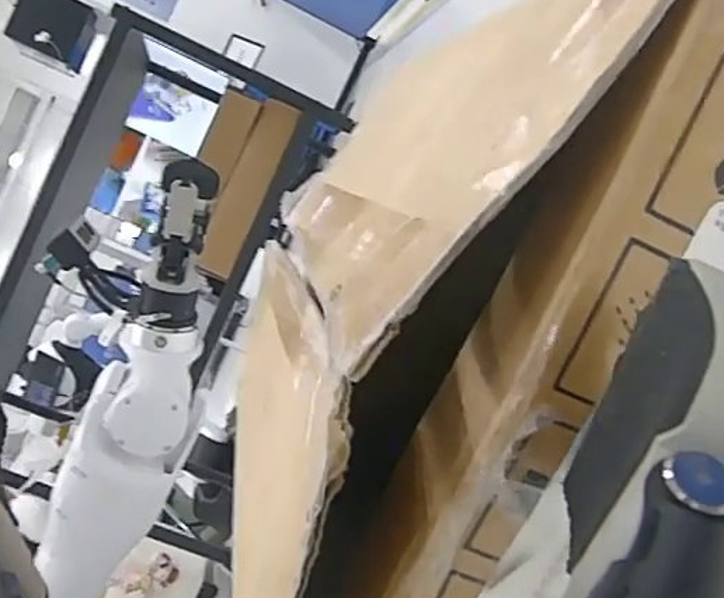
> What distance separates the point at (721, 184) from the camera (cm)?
13.6 cm
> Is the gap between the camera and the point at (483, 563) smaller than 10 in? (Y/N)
Y
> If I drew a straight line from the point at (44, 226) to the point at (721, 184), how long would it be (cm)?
102.1 cm
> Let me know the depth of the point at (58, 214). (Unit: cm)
102.7 cm
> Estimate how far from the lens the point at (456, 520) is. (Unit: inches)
6.0 in
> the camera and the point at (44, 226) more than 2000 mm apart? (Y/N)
N
